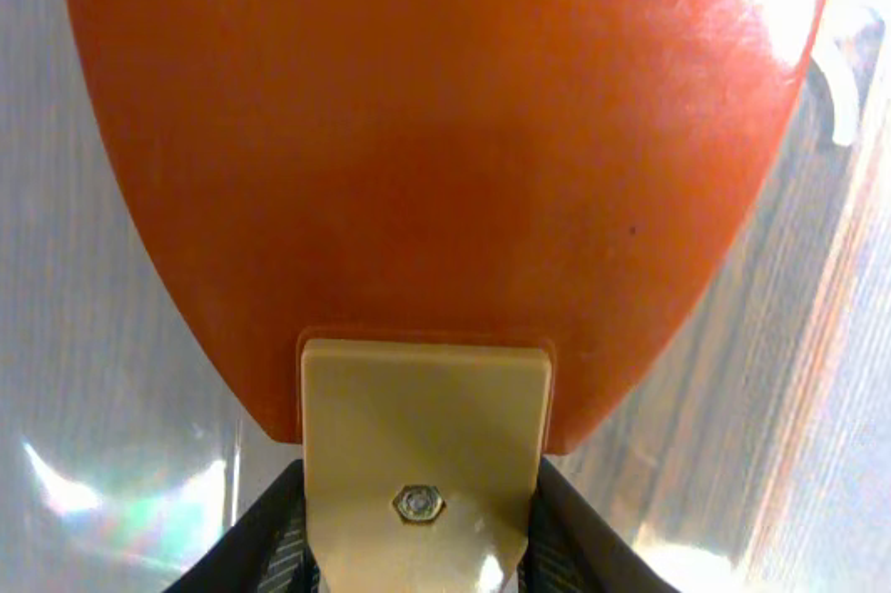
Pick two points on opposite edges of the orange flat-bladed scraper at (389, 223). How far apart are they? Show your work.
Real size ≈ 8.4 cm
Opposite edges: (136, 223), (743, 223)
Size in the image = 743 − 136 = 607 px
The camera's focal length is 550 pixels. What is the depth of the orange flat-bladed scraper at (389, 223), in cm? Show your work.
Distance from the camera = focal length × real size ÷ size in the image = 550 × 8.4 ÷ 607 = 7.6 cm
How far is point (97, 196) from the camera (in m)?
0.166
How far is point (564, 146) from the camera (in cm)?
7.1
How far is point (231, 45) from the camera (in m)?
0.067
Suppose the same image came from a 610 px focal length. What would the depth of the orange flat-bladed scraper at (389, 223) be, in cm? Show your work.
Distance from the camera = focal length × real size ÷ size in the image = 610 × 8.4 ÷ 607 = 8.4 cm
